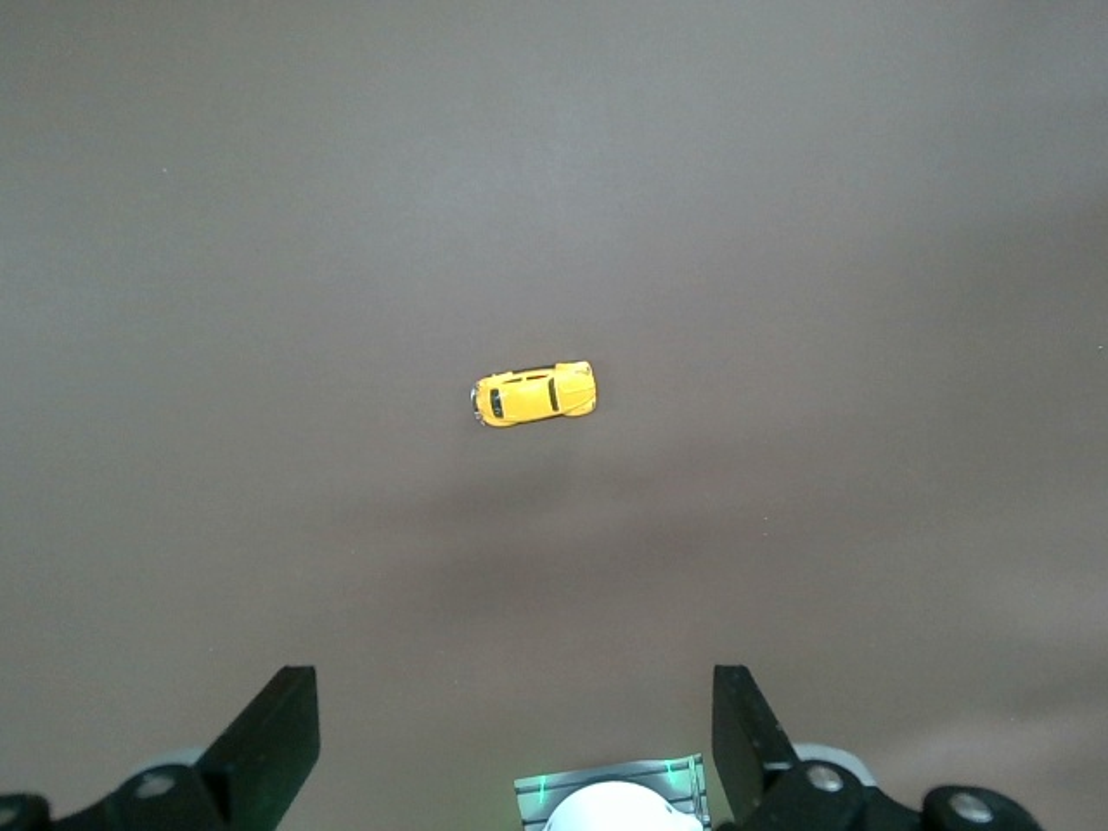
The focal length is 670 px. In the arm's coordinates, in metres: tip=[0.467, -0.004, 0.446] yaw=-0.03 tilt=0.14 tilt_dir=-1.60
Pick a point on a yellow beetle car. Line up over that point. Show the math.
Yellow beetle car: pixel (516, 397)
Going straight down, the gripper lands at: (546, 385)
Error right in the picture ≈ -0.026 m
Error up in the picture ≈ -0.009 m
Picture right, in the arm's axes = (cos(yaw), sin(yaw)) = (cos(-0.03), sin(-0.03)) = (1.000, -0.030)
Picture up, in the arm's axes = (-sin(yaw), cos(yaw)) = (0.030, 1.000)
Move = error right × picture right + error up × picture up = -0.026 × (1.000, -0.030) + (-0.009) × (0.030, 1.000) = (-0.026, -0.008) m
Target = tip + move = (0.467, -0.004) + (-0.026, -0.008) = (0.441, -0.012) m
Length of the move = √((-0.026)² + (-0.008)²) = 0.027 m
Lined up already (within 0.02 m)? 0.027 ≥ 0.02, so no
